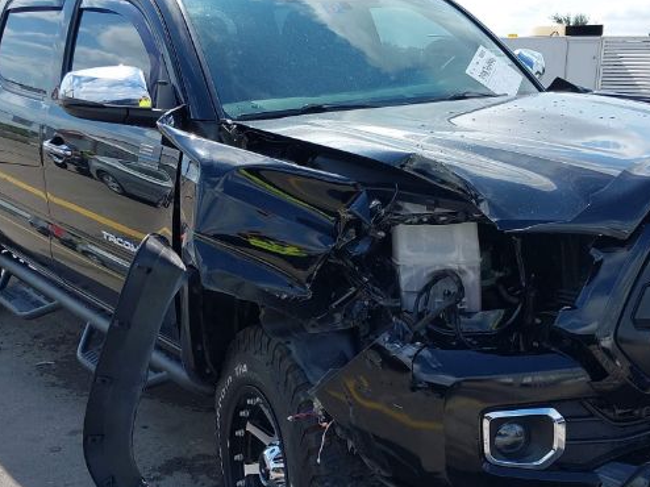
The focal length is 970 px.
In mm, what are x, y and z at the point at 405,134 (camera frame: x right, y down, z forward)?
(257, -344, 3071)

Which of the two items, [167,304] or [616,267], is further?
[167,304]

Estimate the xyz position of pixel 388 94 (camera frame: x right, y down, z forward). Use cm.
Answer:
(25, -58, 380)

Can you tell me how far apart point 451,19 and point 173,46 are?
151cm

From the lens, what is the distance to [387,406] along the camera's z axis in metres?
2.56

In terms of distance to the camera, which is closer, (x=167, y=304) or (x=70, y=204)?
(x=167, y=304)

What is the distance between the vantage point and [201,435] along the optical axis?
177 inches

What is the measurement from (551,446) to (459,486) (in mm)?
263

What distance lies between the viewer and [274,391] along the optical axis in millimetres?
2902

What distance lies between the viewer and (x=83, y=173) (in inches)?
164

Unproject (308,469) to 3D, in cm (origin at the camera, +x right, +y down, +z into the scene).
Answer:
(-5, 65, 279)

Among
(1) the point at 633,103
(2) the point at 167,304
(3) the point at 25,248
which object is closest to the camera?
(2) the point at 167,304

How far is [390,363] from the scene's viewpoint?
2.54 m

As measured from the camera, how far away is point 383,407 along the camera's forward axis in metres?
2.57

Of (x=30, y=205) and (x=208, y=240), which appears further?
(x=30, y=205)

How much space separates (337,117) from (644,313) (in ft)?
4.63

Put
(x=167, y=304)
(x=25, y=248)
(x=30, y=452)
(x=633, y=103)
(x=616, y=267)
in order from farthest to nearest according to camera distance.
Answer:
(x=25, y=248) > (x=30, y=452) > (x=633, y=103) > (x=167, y=304) > (x=616, y=267)

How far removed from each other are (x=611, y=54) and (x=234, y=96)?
49.9 feet

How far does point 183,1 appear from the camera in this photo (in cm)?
377

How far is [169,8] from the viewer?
3.73 metres

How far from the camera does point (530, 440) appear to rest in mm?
2502

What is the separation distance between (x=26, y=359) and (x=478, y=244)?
3643 mm

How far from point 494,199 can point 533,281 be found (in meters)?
0.27
